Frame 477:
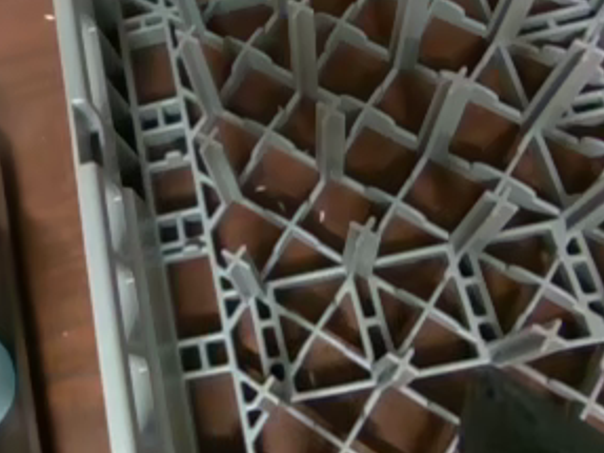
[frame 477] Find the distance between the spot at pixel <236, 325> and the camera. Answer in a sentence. I'd estimate 0.347m.
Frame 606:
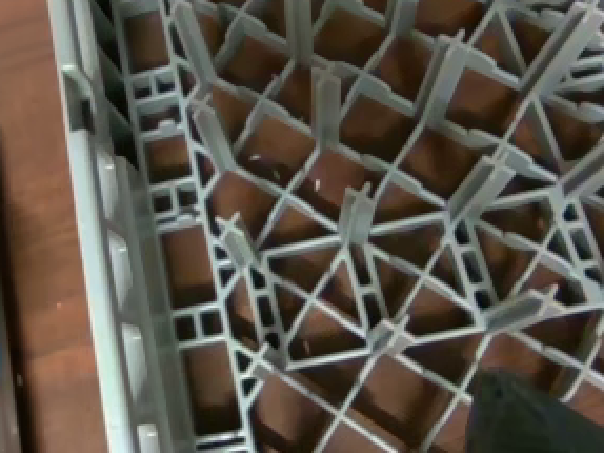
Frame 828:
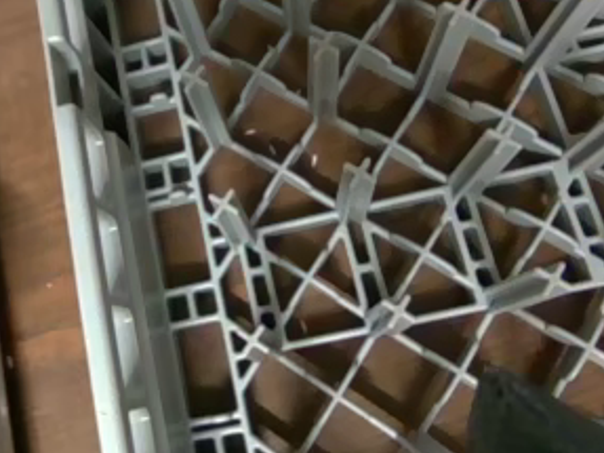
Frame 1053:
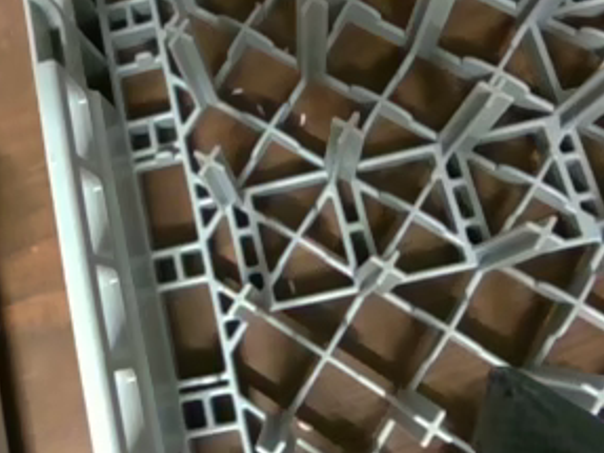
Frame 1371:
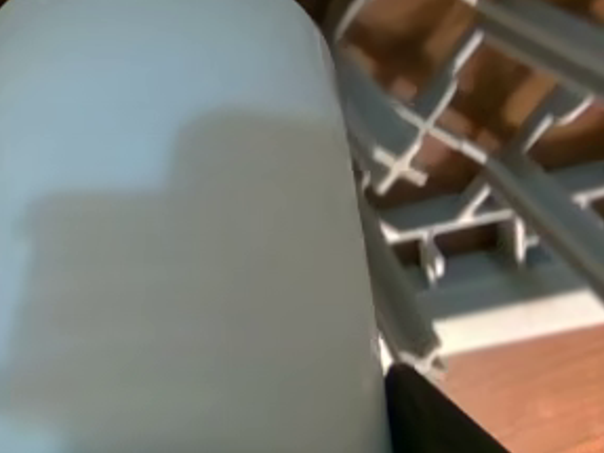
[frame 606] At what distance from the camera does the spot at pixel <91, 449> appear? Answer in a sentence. The depth is 0.339m.
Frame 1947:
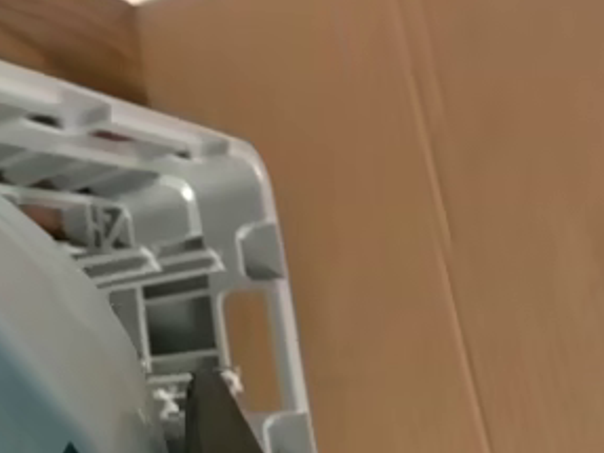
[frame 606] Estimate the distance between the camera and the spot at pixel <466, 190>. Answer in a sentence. I'd say 0.321m.
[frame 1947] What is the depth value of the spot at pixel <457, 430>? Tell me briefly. Somewhere near 0.385m.
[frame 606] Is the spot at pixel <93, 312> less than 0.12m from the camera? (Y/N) N
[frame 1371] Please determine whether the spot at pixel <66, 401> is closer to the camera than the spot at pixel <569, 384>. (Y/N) Y
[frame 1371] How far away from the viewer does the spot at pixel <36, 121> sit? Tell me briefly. About 0.084m.
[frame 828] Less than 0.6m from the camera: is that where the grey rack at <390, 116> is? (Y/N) Y
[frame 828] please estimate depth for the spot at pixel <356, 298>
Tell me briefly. About 0.330m.
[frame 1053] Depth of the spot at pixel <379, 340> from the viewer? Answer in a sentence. I'd say 0.324m.
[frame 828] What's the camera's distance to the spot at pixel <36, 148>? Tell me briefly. 0.361m, roughly.
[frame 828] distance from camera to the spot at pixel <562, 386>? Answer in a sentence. I'd estimate 0.316m.
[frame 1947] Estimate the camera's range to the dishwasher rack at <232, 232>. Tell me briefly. Roughly 0.360m.
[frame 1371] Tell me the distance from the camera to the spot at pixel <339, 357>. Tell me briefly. Maybe 0.083m.
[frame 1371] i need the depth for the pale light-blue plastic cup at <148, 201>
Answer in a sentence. It's roughly 0.079m from the lens.
